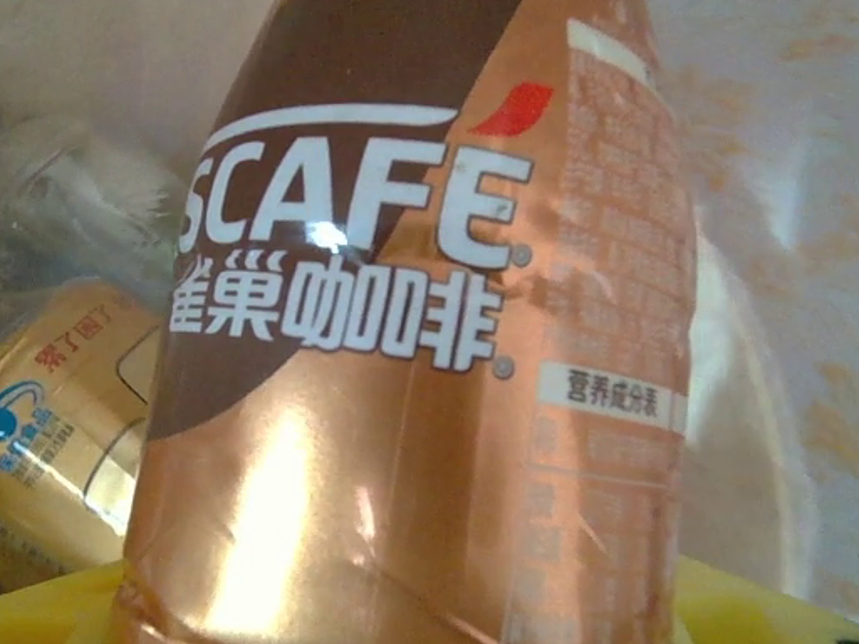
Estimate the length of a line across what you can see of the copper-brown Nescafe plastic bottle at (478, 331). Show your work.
Actual span ≈ 5.2 cm
Edge pixels: (171, 312), (687, 345)
Span in pixels = √((687 − 171)² + (345 − 312)²) = 517 px
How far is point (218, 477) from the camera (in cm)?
5.8
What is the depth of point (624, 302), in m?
0.06
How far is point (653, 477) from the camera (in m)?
0.06
